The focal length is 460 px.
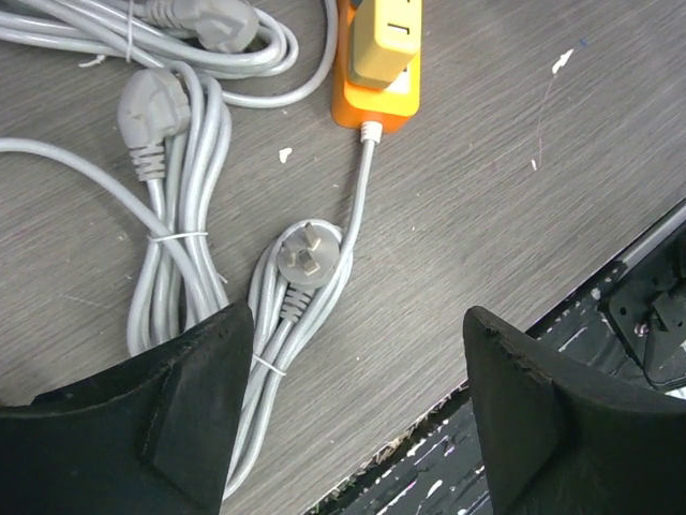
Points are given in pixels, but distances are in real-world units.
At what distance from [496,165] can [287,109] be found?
15.3 cm

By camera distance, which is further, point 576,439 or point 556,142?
point 556,142

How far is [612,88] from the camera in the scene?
364 millimetres

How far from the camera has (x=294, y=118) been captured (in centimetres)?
29.7

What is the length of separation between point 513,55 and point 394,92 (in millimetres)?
126

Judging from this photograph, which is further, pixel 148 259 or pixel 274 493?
pixel 274 493

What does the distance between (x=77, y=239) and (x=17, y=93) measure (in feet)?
0.280

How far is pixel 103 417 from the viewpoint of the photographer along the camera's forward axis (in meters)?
0.066

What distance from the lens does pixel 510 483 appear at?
99 mm

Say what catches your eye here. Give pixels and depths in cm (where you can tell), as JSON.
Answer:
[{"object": "table", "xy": [510, 161], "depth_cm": 33.4}, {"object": "loose grey cables", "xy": [179, 236]}]

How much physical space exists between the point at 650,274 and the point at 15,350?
16.73 inches

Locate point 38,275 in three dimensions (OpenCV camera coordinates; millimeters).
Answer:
(-164, 10, 255)

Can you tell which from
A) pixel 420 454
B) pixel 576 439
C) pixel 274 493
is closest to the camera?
pixel 576 439

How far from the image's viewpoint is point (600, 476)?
0.061 metres

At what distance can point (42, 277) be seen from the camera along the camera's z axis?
255mm

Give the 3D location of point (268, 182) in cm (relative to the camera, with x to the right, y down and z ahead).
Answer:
(-4.6, -4.6, 29.0)

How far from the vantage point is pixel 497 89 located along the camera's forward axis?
1.103 feet

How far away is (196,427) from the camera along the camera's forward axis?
3.95 inches
